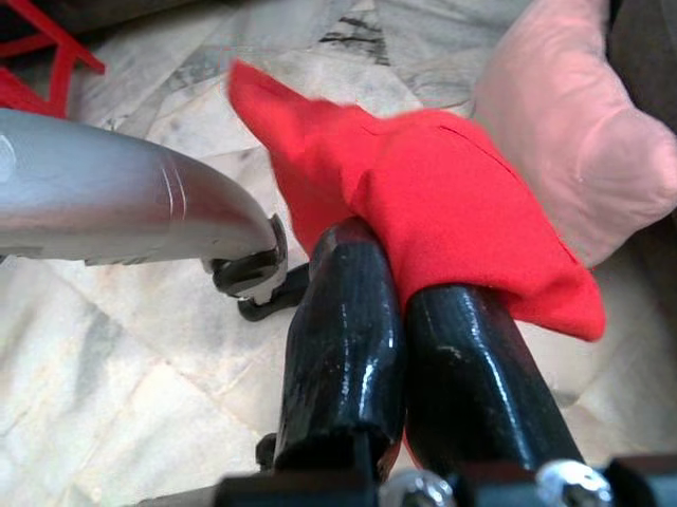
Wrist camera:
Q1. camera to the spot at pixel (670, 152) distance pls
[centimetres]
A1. around 46.2 centimeters

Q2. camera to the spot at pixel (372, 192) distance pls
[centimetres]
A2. around 7.5 centimeters

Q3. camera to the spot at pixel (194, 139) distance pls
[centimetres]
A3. around 105.8 centimeters

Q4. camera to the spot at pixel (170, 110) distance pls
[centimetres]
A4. around 111.4 centimeters

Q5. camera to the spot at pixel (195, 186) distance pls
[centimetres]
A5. around 33.3 centimeters

